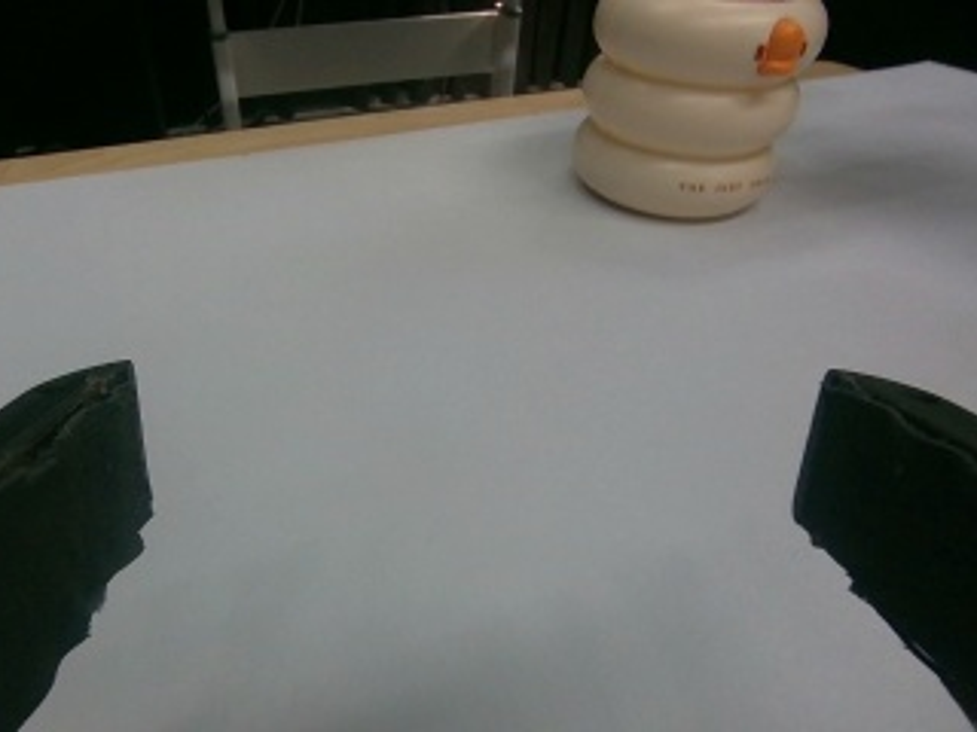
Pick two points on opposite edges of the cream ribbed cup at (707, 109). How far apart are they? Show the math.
Physical span: about 9.4 cm
Edges: (587, 109), (795, 109)
Span in the image = 795 - 587 = 208 px
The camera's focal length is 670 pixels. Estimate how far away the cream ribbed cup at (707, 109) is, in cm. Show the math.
Distance = focal length * physical span / span in the image = 670 * 9.4 / 208 = 30.3 cm
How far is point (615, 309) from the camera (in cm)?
27.2
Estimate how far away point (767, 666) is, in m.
0.16
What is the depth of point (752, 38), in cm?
27.4
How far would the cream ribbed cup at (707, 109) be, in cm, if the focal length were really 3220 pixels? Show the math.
Distance = focal length * physical span / span in the image = 3220 * 9.4 / 208 = 145.5 cm
